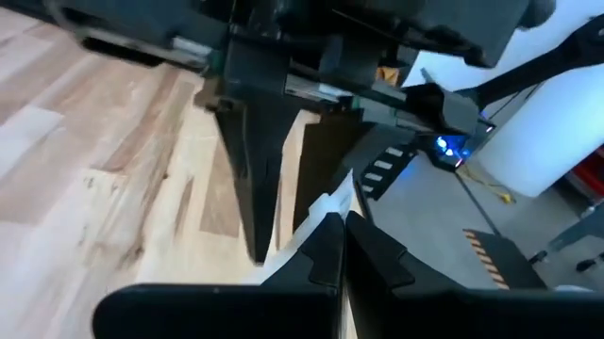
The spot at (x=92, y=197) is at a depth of 0.30 metres.
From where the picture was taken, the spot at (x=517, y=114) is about 3.05 metres away.
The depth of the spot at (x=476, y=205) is 2.43 metres.
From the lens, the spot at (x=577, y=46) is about 0.52 metres away.
